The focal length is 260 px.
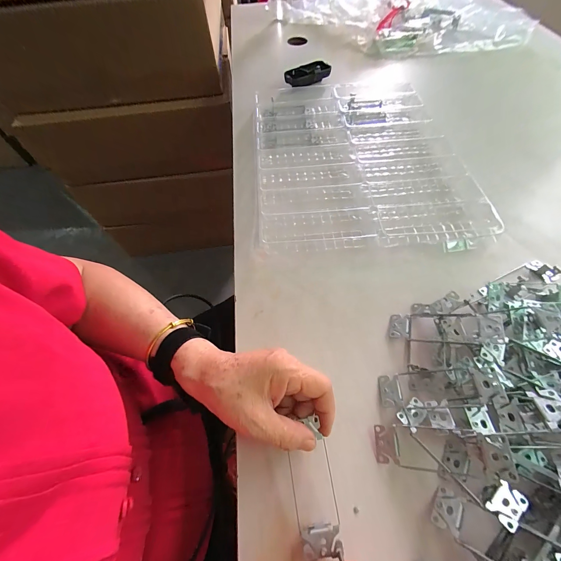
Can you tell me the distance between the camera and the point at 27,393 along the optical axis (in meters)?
0.169

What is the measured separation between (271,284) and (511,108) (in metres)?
0.988

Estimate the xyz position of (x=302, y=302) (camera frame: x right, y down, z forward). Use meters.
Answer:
(0.029, 0.029, 0.346)

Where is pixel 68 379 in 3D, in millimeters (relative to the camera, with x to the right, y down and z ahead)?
(-156, 73, 194)

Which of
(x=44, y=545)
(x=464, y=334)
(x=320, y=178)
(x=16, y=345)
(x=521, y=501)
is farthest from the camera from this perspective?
(x=320, y=178)

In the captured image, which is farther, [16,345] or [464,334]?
[464,334]

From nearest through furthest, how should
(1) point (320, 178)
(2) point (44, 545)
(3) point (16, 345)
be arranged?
1. (2) point (44, 545)
2. (3) point (16, 345)
3. (1) point (320, 178)

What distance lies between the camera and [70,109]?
2.490ft

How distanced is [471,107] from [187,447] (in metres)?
1.151

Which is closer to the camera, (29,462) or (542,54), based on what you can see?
(29,462)

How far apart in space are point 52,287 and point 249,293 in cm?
20.3

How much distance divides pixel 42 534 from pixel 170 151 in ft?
3.165

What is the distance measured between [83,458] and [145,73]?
960 mm

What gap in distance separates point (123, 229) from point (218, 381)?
1164 mm

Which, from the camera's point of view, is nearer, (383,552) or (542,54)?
(383,552)

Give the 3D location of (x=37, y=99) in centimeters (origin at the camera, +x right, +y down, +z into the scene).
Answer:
(-73.7, -55.1, 79.7)

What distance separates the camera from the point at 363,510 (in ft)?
0.784

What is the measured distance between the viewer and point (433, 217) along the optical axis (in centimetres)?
40.7

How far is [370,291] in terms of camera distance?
0.349 m

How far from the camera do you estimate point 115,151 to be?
0.890 meters

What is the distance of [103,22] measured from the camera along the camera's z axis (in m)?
0.646

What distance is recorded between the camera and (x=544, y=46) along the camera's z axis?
65.3 cm

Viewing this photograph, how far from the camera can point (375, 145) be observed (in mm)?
482
